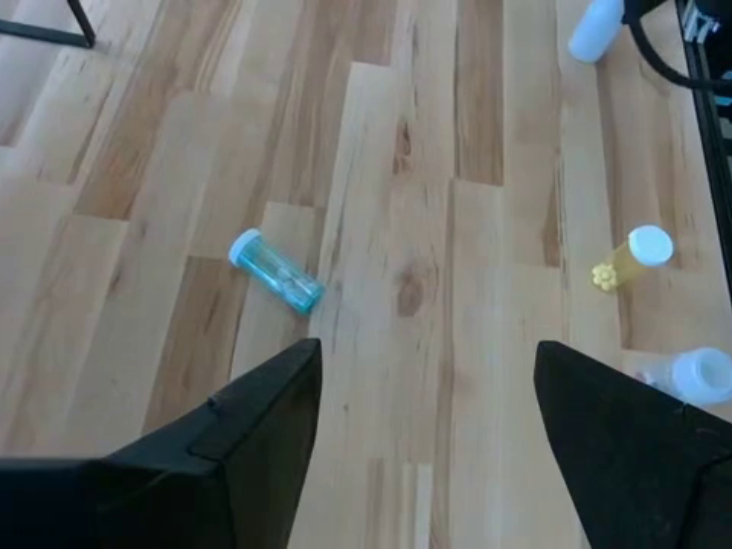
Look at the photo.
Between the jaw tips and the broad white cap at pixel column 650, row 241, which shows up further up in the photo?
the broad white cap at pixel column 650, row 241
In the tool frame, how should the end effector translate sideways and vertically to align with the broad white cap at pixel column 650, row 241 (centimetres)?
right by 15.4 centimeters and down by 3.0 centimeters
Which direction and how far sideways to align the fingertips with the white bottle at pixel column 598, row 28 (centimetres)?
right by 16.5 centimeters
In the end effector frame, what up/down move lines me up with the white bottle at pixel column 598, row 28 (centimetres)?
up by 11.4 centimeters
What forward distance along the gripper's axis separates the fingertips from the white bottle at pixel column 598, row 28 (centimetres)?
37.5 centimeters
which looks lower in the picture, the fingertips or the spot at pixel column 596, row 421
the spot at pixel column 596, row 421
